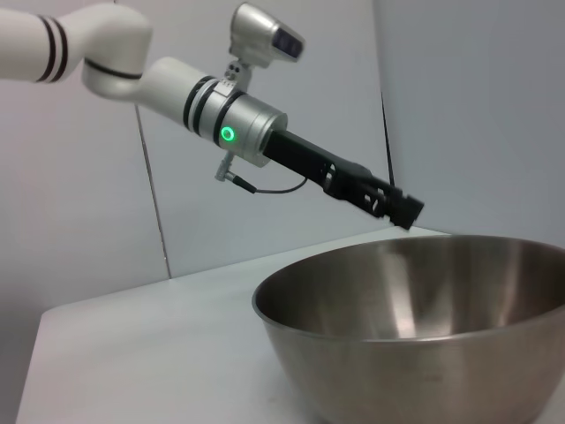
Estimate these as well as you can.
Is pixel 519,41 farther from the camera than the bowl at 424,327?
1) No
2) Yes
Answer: 2) Yes
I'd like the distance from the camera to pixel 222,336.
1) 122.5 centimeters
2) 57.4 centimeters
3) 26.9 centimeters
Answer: 2) 57.4 centimeters
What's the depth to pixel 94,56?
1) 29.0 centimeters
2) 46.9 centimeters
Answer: 2) 46.9 centimeters
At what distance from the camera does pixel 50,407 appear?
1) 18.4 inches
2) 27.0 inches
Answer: 1) 18.4 inches
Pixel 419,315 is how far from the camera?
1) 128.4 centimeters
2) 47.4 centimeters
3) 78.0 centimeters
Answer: 2) 47.4 centimeters
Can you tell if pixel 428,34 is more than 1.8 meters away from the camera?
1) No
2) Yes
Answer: 1) No
